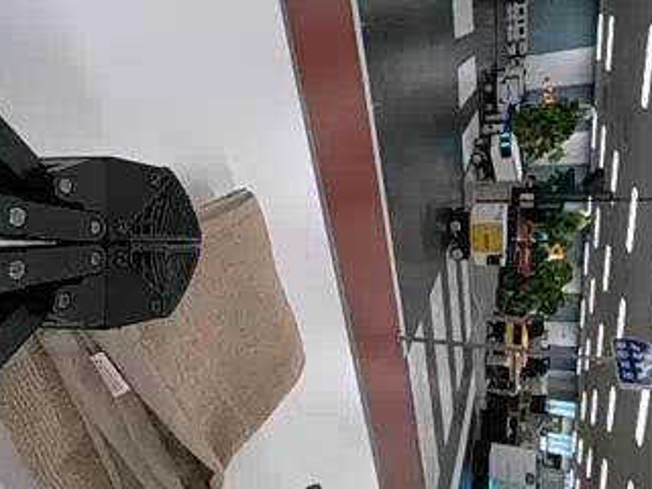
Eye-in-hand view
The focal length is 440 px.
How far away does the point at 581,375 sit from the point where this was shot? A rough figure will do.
849 cm
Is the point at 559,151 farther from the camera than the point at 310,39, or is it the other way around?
The point at 559,151
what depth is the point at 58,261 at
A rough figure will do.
16 cm
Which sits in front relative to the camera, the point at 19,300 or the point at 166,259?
The point at 19,300
